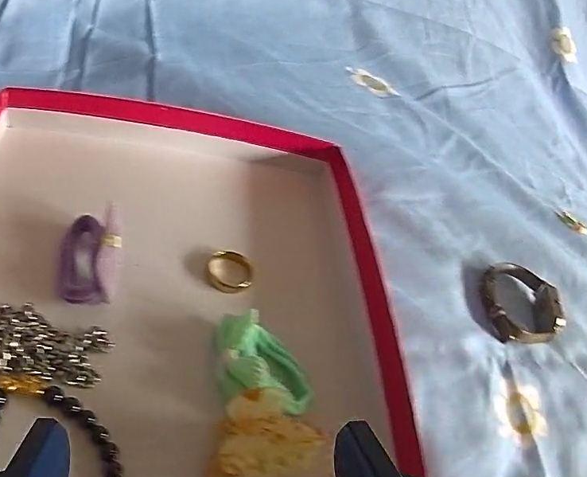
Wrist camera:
<question>distance the spot at pixel column 371, row 241 and the spot at pixel column 160, row 267
Use m. Roughly is fine.</question>
<answer>0.11</answer>
<question>If I'm looking through this camera, how far away is the spot at pixel column 289, row 164 (m)? Roughly is fine.</question>
<answer>0.31</answer>
<question>what depth is the spot at pixel column 119, row 232 at
Use m. Roughly is fine.</question>
<answer>0.23</answer>
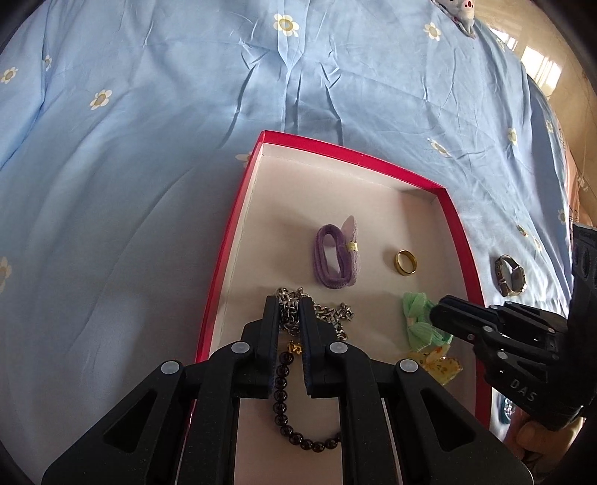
<question>distance the spot at pixel column 305, row 138 and the spot at pixel column 360, row 302
Use m. Roughly is fine.</question>
<answer>0.15</answer>
<question>If I'm looking through this camera, how far away is the spot at pixel column 305, row 138 (m)? Roughly is fine.</question>
<answer>0.19</answer>
<question>what depth is the spot at pixel column 360, row 302 at
Use m. Roughly is fine.</question>
<answer>0.15</answer>
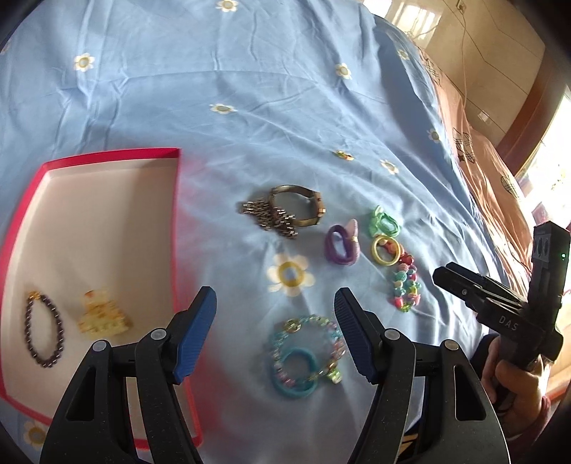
<question>distance the spot at pixel column 256, row 75 and the spot at pixel column 298, row 343
Use m. Roughly is fine.</question>
<answer>0.47</answer>
<question>If I'm looking through this camera, how far away is the spot at pixel column 298, row 343 (m)? Roughly is fine.</question>
<answer>0.16</answer>
<question>what depth is the spot at pixel column 142, row 72 at
Use m. Roughly is fine.</question>
<answer>0.28</answer>
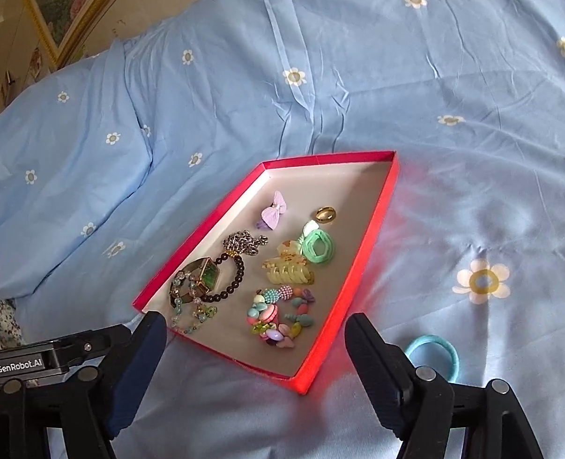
<question>distance the spot at pixel column 351, row 181 and the spot at pixel column 143, row 183
Use m. Roughly is fine.</question>
<answer>0.68</answer>
<question>If I'm looking through this camera, how far away is the spot at pixel column 278, row 99 (m)? Roughly is fine.</question>
<answer>0.58</answer>
<question>what depth is the spot at pixel column 143, row 183 at
Use m. Roughly is fine.</question>
<answer>0.80</answer>
